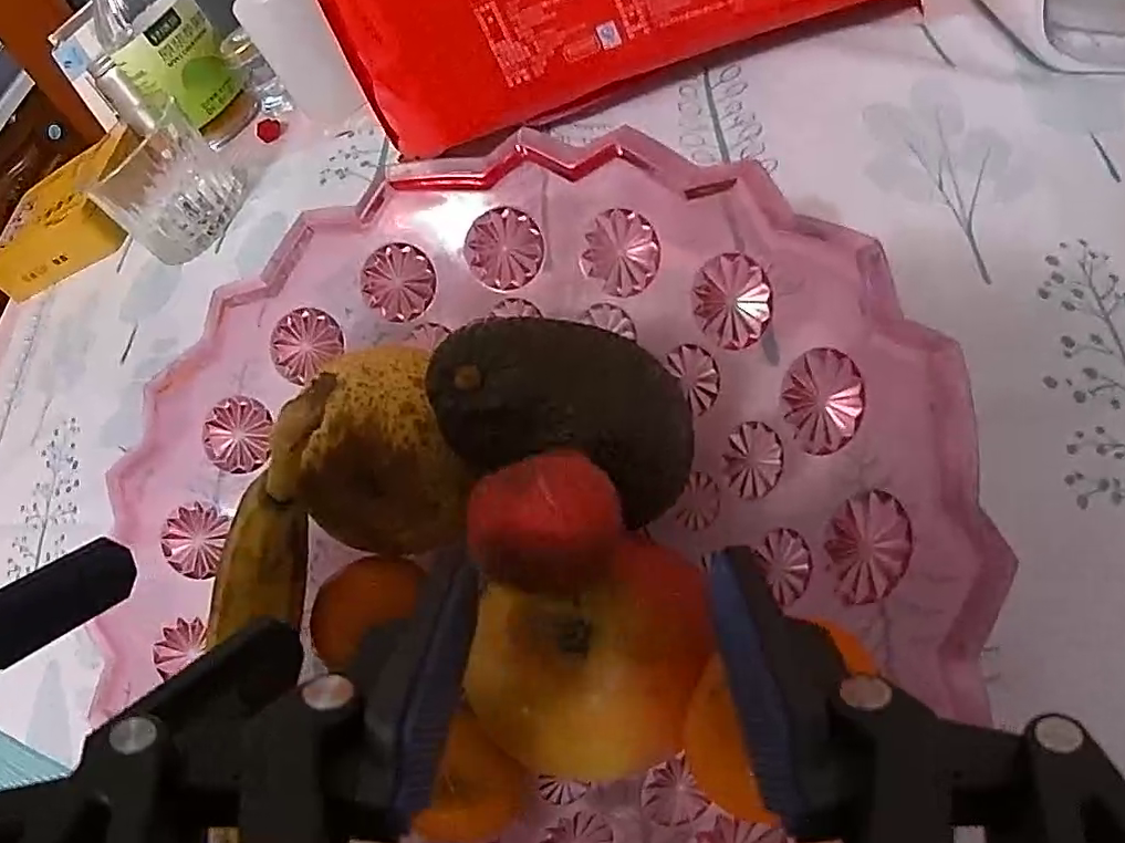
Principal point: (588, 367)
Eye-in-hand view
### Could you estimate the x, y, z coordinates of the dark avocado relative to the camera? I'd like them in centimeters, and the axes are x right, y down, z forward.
(-1.9, 0.1, 16.2)

